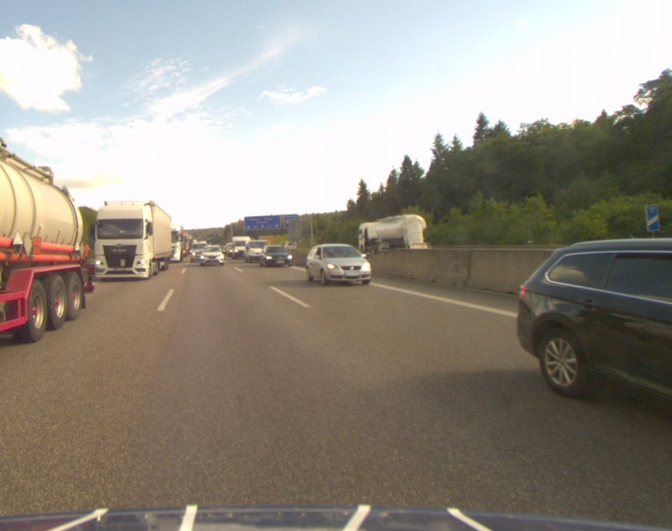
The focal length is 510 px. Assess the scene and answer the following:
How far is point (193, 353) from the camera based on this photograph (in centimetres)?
761

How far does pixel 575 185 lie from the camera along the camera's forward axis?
91.3 meters

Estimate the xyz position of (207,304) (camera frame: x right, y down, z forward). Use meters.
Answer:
(-3.60, 1.10, 13.66)

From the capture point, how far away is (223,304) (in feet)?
45.4

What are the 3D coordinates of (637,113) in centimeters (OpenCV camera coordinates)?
(4267, -2310, 9214)

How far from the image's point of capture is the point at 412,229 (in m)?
48.8

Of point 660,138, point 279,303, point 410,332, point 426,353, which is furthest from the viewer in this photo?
point 660,138

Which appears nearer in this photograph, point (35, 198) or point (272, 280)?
point (35, 198)

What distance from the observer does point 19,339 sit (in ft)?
23.0

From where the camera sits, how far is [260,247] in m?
43.9

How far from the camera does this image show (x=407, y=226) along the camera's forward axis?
4923 centimetres

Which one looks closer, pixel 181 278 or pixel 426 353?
pixel 426 353

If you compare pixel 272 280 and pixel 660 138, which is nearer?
pixel 272 280

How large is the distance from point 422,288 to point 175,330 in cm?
1033

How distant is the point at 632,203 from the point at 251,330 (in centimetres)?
5398

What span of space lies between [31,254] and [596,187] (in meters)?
89.0

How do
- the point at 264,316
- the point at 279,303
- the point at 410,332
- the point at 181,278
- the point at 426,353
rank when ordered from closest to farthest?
the point at 426,353 < the point at 410,332 < the point at 264,316 < the point at 279,303 < the point at 181,278

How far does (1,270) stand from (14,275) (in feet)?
6.51

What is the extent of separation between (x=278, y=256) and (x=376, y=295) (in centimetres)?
1897

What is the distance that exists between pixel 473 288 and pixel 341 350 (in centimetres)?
954

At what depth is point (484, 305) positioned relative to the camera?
13606mm

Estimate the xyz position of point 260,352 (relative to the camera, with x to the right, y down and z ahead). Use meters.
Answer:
(-1.21, 1.33, 7.82)

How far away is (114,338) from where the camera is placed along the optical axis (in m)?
8.75
